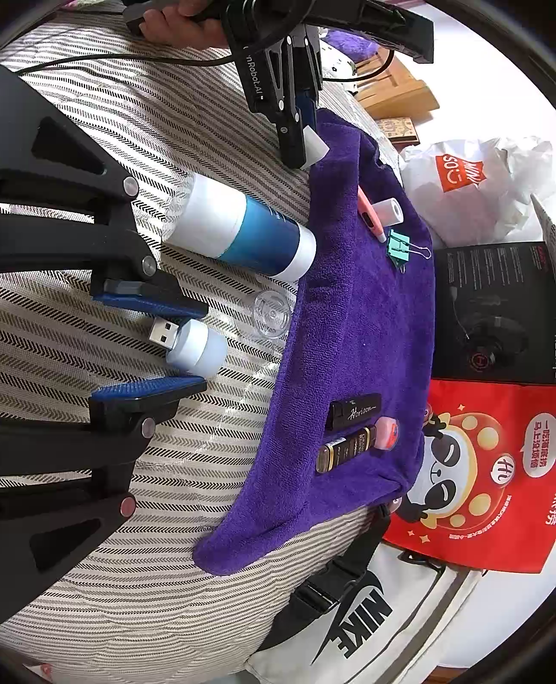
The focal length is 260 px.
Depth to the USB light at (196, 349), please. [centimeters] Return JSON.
{"result_cm": 10.7}
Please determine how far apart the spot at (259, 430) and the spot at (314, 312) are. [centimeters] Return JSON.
{"result_cm": 7.7}
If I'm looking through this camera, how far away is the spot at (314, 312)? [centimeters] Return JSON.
{"result_cm": 15.3}
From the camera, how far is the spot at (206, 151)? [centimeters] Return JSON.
{"result_cm": 12.5}
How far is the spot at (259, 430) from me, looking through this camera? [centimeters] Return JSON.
{"result_cm": 15.2}
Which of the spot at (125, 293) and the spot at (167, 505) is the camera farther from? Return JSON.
{"result": "spot at (167, 505)"}
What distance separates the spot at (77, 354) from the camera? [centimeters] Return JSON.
{"result_cm": 9.0}
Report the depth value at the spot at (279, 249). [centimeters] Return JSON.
{"result_cm": 12.0}
